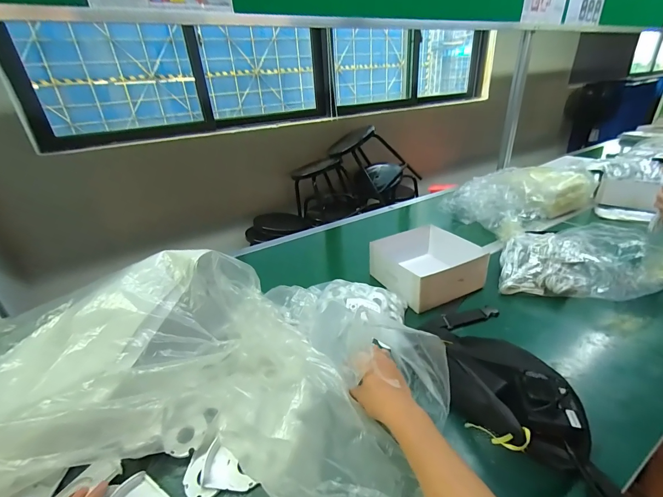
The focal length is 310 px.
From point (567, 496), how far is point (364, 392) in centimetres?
26.3

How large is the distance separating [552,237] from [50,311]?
41.68 inches

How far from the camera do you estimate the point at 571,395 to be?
44.3 cm

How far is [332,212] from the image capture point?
2.21 meters

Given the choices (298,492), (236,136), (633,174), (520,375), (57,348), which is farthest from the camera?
(236,136)

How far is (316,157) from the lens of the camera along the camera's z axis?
222.3 centimetres

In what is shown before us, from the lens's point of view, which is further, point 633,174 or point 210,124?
point 210,124

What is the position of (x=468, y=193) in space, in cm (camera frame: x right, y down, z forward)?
(49.4, -19.9, 113.0)

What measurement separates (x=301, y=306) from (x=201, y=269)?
188 mm

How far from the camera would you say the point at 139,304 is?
49.6 centimetres

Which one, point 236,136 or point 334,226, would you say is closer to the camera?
point 334,226

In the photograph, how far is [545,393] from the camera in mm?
451

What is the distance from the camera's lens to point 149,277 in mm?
519

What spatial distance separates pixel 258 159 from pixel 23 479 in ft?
6.05

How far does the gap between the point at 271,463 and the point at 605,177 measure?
1.45m

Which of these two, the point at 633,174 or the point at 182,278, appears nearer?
the point at 182,278

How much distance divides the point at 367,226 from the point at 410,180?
1092mm

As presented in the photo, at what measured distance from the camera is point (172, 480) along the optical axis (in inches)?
16.52

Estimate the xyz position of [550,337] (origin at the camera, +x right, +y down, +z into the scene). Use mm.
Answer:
(433, 176, 617)

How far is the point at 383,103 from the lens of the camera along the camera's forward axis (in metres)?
2.47

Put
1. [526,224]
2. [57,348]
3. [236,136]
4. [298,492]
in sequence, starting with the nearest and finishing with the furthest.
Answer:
[298,492], [57,348], [526,224], [236,136]

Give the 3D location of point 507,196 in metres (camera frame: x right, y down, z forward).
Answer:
(0.586, -0.172, 1.040)

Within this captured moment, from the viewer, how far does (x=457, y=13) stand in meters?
1.28
